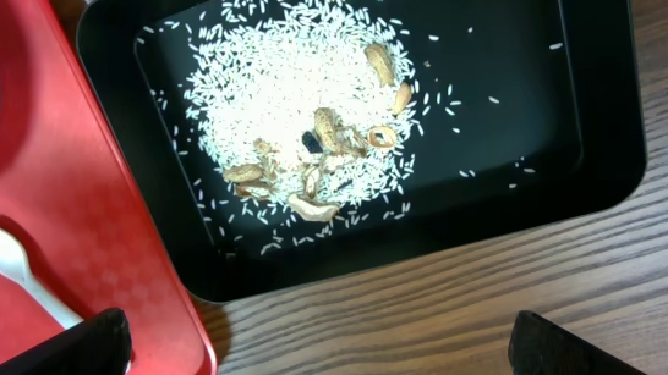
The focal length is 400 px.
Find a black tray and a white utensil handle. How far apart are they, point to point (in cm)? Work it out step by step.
Black tray: pixel (560, 130), depth: about 23.6 cm
White utensil handle: pixel (63, 314), depth: about 29.8 cm
Difference in the image plane: about 36.3 cm
Depth difference = 29.8 - 23.6 = 6.2 cm
Total distance = sqrt(difference in the image plane^2 + depth difference^2) = sqrt(36.3^2 + 6.2^2) = 36.8 cm
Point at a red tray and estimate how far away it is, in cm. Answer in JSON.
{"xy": [47, 186], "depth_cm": 28.0}
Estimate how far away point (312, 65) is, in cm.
23.8
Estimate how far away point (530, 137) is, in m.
0.239
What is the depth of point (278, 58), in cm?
23.9
